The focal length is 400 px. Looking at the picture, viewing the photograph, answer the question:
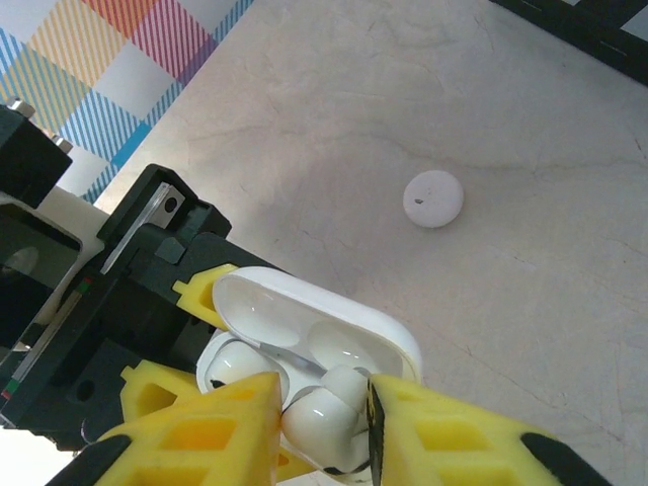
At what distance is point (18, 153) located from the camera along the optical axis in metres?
0.087

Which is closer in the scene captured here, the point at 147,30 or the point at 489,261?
the point at 489,261

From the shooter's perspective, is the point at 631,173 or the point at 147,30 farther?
the point at 147,30

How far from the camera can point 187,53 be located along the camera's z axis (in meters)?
0.617

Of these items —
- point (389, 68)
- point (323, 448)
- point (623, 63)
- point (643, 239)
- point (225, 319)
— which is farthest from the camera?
point (389, 68)

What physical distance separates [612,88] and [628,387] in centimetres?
22.0

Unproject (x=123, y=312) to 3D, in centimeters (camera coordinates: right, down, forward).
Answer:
(-6.5, 2.2, 13.0)

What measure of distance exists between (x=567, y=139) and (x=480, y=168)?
0.218 feet

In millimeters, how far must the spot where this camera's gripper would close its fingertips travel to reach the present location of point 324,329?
15

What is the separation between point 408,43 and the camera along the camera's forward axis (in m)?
0.412

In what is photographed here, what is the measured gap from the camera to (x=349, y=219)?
0.382 metres

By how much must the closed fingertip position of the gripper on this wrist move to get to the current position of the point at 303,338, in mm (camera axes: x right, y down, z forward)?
(-6, -11, 9)

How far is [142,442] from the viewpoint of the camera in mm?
61

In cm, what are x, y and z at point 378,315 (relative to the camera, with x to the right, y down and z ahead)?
(1.4, 1.7, 9.3)

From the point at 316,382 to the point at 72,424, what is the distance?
3.02 inches

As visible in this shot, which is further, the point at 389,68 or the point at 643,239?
the point at 389,68

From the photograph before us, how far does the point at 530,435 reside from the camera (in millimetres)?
62

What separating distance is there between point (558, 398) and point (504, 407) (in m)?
0.034

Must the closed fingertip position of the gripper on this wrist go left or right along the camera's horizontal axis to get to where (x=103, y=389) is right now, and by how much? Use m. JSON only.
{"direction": "left", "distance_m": 0.064}

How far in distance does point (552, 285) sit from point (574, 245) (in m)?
0.033

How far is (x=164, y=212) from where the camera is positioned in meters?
0.146

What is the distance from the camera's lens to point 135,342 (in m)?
0.137

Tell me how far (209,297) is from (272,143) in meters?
0.366

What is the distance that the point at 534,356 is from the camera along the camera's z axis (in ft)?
0.905

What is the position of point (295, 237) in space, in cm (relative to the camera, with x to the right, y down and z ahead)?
(-2.5, -0.7, 40.6)

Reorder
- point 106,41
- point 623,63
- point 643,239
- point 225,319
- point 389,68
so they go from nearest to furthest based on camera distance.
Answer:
point 225,319
point 643,239
point 623,63
point 389,68
point 106,41

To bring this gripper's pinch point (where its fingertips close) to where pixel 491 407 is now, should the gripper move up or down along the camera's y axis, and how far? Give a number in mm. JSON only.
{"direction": "down", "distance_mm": 80}
